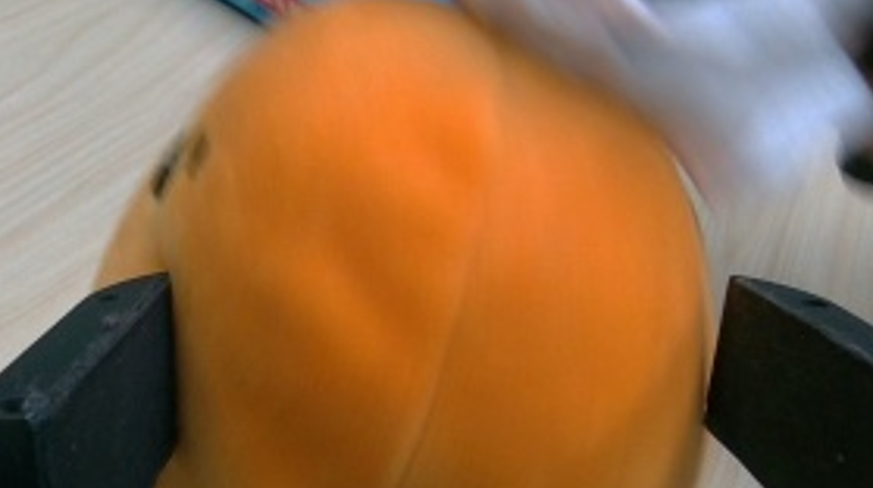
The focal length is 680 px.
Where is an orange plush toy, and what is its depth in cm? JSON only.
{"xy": [414, 220], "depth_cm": 7.7}
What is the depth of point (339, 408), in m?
0.078
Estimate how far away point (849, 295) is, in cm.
26.2
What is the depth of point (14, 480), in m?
0.062
